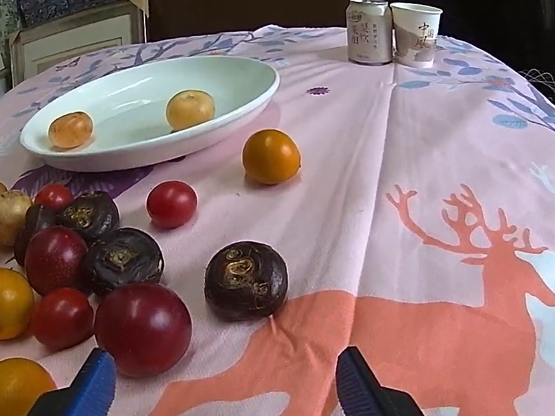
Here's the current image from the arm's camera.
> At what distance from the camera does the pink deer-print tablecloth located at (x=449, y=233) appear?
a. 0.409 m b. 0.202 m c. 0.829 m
b
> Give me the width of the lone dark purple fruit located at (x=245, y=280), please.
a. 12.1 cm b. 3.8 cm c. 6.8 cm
b
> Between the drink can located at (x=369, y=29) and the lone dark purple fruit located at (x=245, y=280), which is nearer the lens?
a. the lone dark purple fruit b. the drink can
a
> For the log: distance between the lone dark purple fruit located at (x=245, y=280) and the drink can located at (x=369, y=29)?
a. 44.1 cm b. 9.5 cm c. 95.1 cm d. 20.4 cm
a
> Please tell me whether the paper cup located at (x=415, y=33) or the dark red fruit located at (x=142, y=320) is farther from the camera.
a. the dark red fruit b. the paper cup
b
